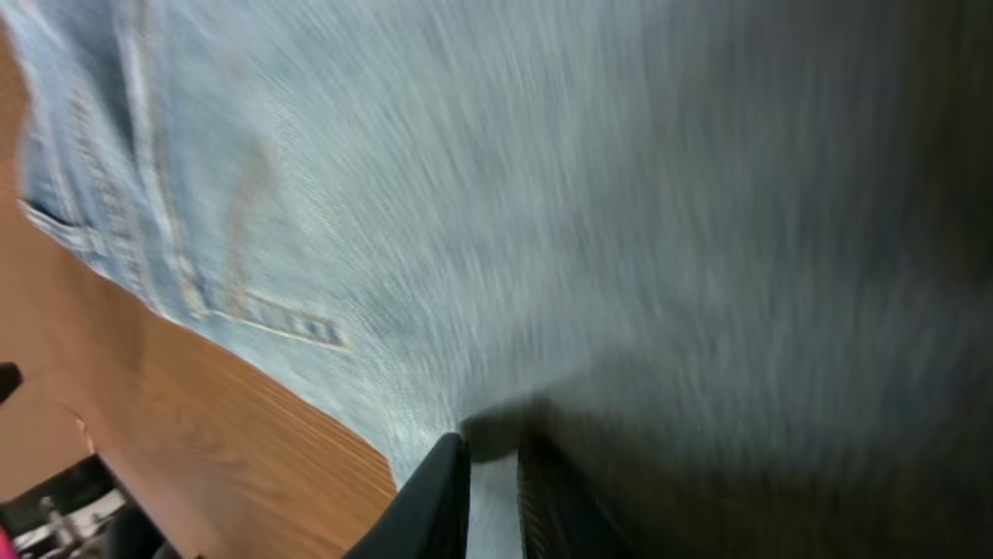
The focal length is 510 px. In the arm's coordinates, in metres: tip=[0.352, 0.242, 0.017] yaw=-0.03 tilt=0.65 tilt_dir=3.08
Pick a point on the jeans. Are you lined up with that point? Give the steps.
Jeans: at (622, 208)
Spot straight below the gripper: (551, 404)
Error right in the image: about 0.011 m
Error up in the image: about 0.045 m
Image right, in the arm's axes = (cos(yaw), sin(yaw)) = (cos(-0.03), sin(-0.03)) = (1.000, -0.030)
Image up, in the arm's axes = (-sin(yaw), cos(yaw)) = (0.030, 1.000)
Move = error right * image right + error up * image up = 0.011 * (1.000, -0.030) + 0.045 * (0.030, 1.000) = (0.012, 0.045) m
New position = tip + move = (0.352, 0.242) + (0.012, 0.045) = (0.364, 0.287) m
Distance to move = sqrt(0.012^2 + 0.045^2) = 0.047 m
Lined up (within 0.02 m)? 0.047 >= 0.02, so no
